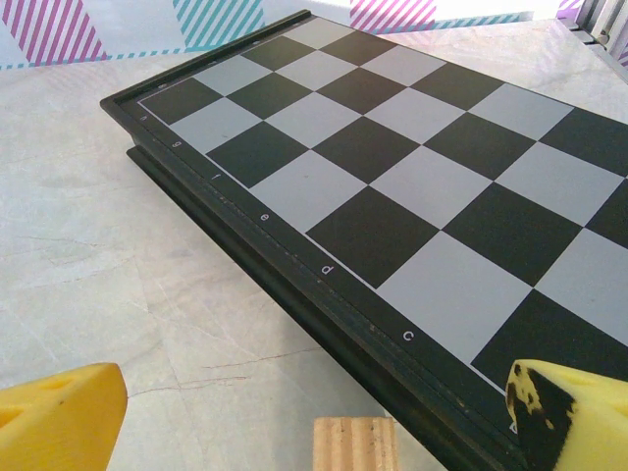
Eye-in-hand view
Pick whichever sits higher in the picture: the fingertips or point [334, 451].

the fingertips

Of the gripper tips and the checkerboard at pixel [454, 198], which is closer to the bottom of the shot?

the gripper tips

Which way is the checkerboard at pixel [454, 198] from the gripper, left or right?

right

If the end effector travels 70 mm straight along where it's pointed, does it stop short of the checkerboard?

yes

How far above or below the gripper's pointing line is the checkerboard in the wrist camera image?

up by 13 mm

